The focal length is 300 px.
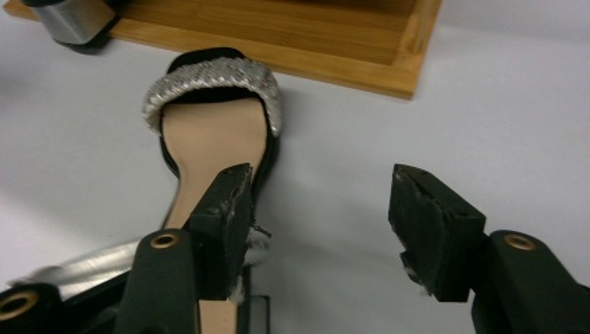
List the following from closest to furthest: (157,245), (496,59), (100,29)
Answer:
(157,245), (496,59), (100,29)

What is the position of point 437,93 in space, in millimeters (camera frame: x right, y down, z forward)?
(102, -52, 214)

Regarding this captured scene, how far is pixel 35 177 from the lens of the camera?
0.237 m

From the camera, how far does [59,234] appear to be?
211 millimetres

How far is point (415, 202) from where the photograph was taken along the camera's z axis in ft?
0.268

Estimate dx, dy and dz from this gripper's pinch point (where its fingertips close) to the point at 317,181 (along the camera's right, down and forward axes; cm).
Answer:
(0.6, 0.3, 8.5)

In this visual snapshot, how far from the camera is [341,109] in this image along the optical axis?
0.220 metres

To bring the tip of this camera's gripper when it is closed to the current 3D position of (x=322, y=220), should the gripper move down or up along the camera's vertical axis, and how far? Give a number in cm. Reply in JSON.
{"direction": "down", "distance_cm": 2.6}

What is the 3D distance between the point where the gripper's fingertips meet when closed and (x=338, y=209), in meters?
0.079

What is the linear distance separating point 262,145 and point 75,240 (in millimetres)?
145

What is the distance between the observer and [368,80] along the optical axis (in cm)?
21.7

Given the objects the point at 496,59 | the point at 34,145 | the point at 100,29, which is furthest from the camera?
the point at 100,29

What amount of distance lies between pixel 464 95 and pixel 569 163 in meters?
0.073

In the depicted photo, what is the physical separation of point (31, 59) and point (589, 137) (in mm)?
479

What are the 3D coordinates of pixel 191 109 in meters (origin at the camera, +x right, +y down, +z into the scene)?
(-0.076, -0.042, 0.223)

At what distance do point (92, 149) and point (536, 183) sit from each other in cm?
31.1

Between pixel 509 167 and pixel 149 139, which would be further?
pixel 149 139

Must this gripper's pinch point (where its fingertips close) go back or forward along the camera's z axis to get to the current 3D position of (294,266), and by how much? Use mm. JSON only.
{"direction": "forward", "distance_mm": 63}

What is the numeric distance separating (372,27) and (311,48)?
5.3cm

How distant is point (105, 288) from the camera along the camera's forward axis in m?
0.064

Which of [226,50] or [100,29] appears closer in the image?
[226,50]

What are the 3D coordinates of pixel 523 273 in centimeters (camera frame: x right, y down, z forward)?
(4.3, 2.0, 5.7)

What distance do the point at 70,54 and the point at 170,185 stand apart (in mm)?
207

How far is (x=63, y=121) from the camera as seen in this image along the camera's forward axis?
0.852 feet

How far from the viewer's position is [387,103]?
8.51 inches

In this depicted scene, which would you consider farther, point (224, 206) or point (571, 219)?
point (571, 219)

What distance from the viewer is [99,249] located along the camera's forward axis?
0.655ft
